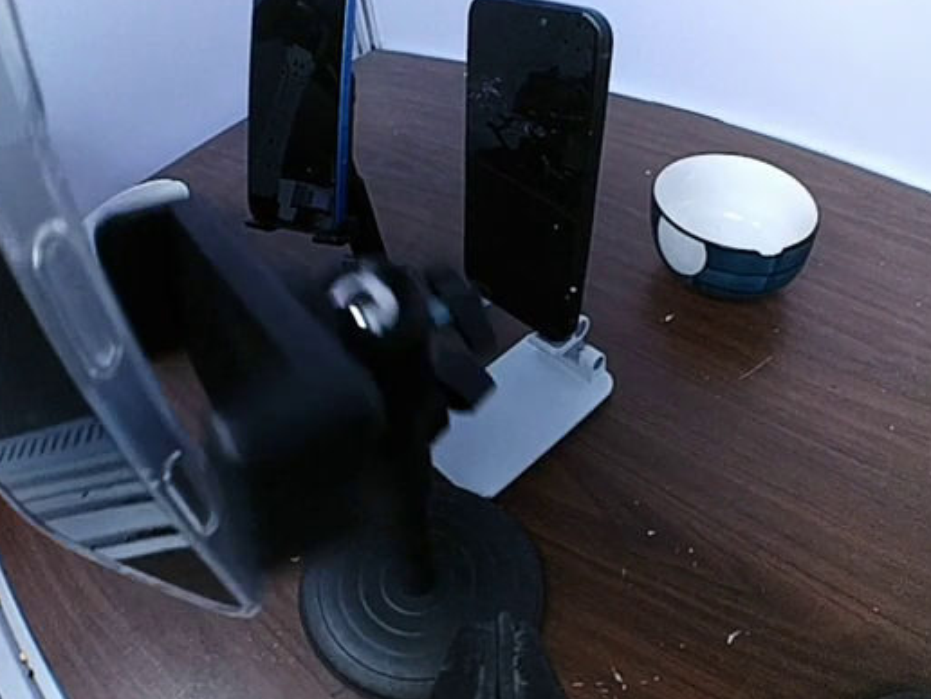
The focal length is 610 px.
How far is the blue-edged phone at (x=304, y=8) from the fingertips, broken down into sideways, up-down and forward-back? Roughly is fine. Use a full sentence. Using the gripper's own axes, the move from the fingertips to the blue-edged phone at (x=304, y=8) is 0.10 metres to the left, 0.12 metres up and 0.26 metres forward.
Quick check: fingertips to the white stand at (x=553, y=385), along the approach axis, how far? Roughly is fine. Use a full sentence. Along where the gripper points, the separation between its tips and the white stand at (x=553, y=385) is 0.24 metres.
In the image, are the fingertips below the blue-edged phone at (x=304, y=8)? Yes.
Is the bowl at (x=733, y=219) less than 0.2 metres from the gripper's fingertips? No
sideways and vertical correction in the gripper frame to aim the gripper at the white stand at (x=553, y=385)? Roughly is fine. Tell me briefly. You'd move 0.04 metres to the right and 0.09 metres down.
